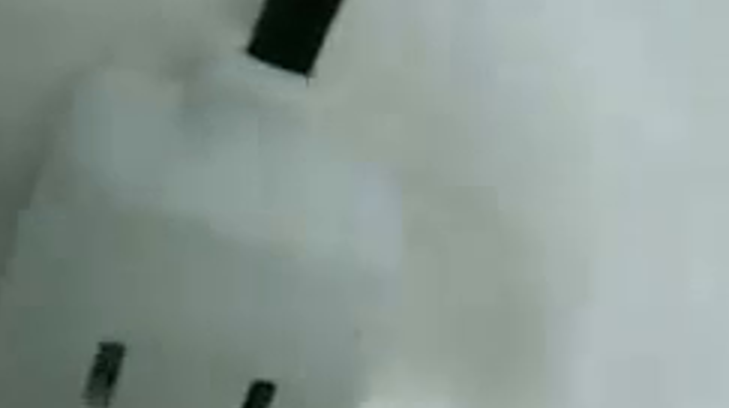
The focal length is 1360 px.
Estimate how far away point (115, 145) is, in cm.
11.9
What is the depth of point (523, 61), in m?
0.126
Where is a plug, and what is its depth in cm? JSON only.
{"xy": [202, 277], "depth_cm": 12.3}
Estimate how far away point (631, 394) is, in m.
0.147
